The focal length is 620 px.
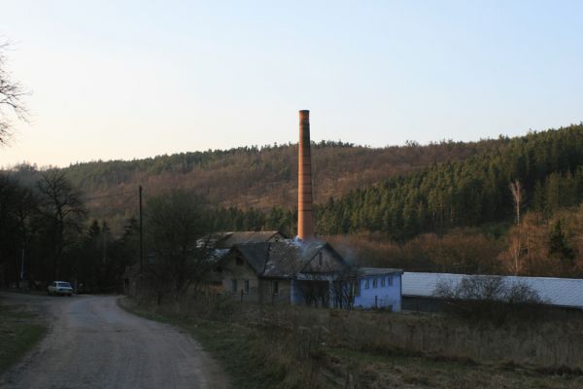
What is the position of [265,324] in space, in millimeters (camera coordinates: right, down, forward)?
(-746, 3759, 17828)

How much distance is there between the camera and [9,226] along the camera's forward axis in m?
49.8

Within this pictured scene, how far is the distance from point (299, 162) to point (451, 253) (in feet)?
88.7

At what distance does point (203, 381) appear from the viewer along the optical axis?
10875 millimetres

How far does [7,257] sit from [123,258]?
66.6 feet

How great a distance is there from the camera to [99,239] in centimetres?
7331

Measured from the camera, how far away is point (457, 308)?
95.8ft

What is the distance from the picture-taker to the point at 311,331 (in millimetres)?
18141

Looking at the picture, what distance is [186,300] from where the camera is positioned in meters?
27.6

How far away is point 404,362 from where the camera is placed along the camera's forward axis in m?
15.5

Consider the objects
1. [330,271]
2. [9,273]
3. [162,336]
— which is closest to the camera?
[162,336]

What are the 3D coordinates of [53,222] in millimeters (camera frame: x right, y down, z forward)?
(-22661, 2641, 58688)

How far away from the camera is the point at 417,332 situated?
1991 centimetres

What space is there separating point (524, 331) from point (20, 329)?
1873cm

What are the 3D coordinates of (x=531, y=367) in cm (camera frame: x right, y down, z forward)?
(596, 429, 1530)

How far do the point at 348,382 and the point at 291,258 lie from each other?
1512 inches

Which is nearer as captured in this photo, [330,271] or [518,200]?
[330,271]

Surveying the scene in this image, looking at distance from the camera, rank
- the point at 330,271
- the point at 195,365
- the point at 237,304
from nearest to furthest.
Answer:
the point at 195,365, the point at 237,304, the point at 330,271

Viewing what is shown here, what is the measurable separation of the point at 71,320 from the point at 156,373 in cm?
1283

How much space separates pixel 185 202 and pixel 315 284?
12.4m

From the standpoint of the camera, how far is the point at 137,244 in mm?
41781

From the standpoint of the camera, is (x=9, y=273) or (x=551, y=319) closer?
(x=551, y=319)
